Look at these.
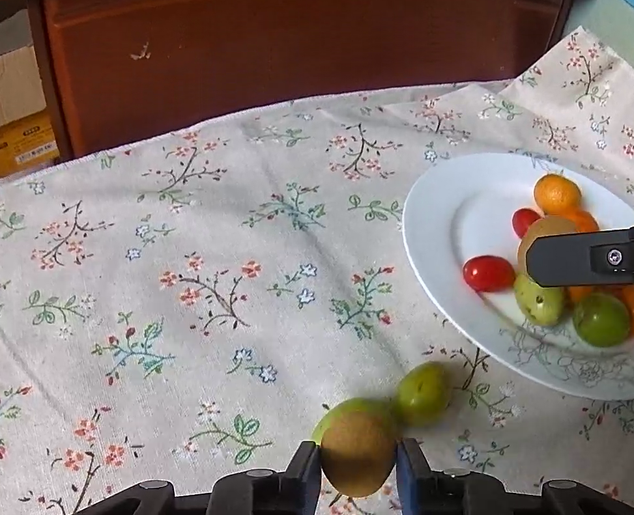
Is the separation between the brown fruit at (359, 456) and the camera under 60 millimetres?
No.
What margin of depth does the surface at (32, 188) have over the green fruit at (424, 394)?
105 millimetres.
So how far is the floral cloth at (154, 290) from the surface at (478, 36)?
343 millimetres.
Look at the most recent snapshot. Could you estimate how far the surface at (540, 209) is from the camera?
312 millimetres.
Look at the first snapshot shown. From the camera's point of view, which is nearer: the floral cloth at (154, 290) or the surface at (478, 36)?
The floral cloth at (154, 290).
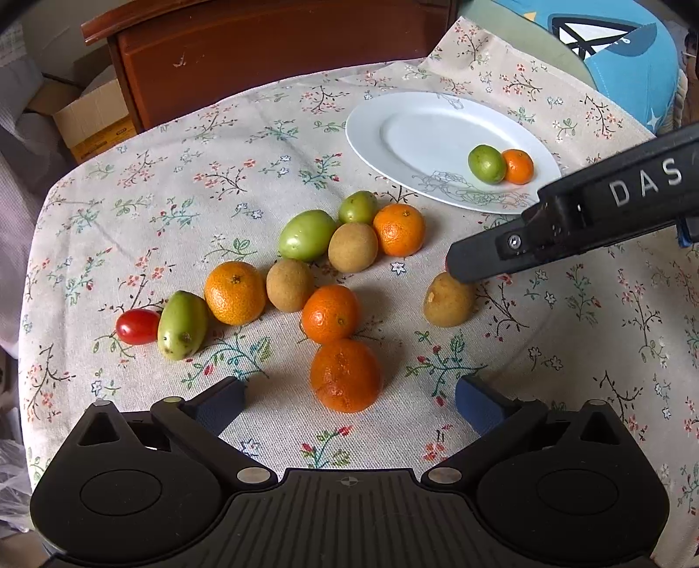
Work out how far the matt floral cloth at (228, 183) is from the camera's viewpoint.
234 millimetres.
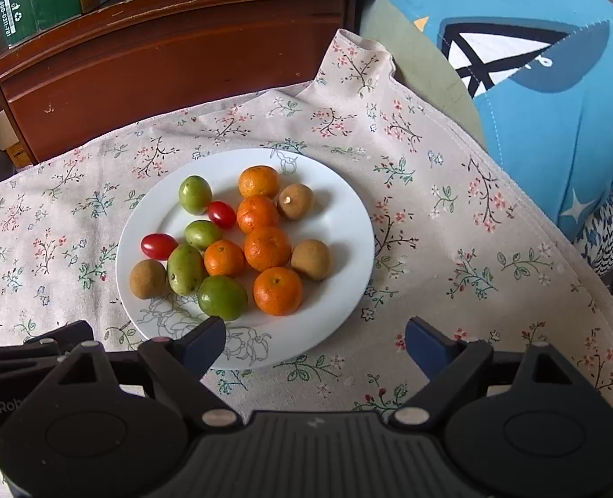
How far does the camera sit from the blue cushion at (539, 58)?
127 millimetres.
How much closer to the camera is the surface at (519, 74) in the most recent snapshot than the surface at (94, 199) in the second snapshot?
83 millimetres.
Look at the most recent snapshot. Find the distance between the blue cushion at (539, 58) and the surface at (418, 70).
137 millimetres.
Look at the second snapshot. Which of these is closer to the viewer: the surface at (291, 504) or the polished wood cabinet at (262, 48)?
The surface at (291, 504).
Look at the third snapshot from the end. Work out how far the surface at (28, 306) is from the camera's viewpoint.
237 millimetres.
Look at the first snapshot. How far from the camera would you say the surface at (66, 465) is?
178 millimetres.
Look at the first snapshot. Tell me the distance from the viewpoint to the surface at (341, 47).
360 millimetres.
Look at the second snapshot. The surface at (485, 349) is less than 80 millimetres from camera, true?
No.
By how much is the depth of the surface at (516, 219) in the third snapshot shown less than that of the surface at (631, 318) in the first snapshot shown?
49 millimetres.
